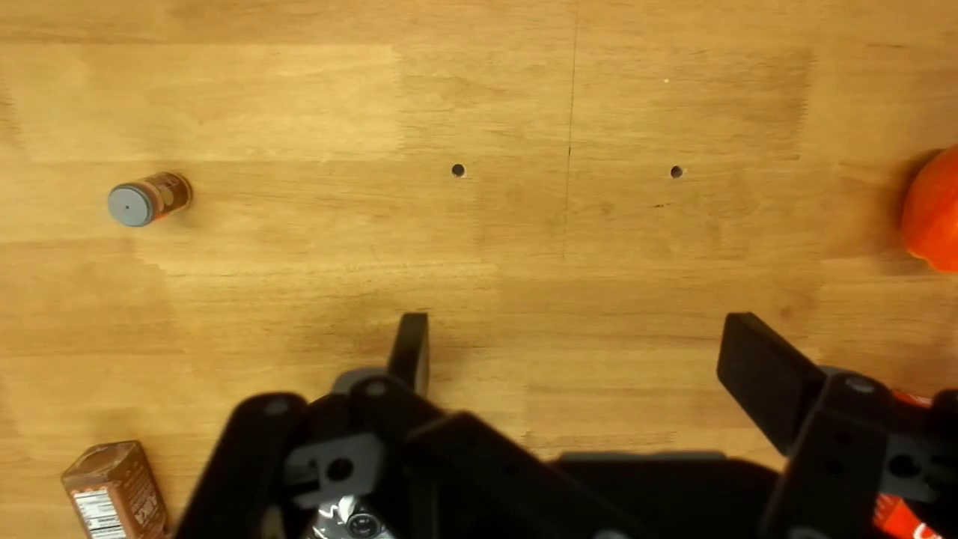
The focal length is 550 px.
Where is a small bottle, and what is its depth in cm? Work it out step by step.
Location: (151, 199)
Endpoints: (109, 211), (191, 187)
Apparent size = √((191 - 109)² + (211 - 187)²) = 85 px
Real size ≈ 5.7 cm
Distance = focal length · real size / apparent size = 550 · 5.7 / 85 = 36.9 cm
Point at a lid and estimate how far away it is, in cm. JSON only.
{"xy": [341, 516], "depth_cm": 39.9}
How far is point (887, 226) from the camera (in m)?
0.421
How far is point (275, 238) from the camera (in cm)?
41.2
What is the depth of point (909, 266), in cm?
43.2
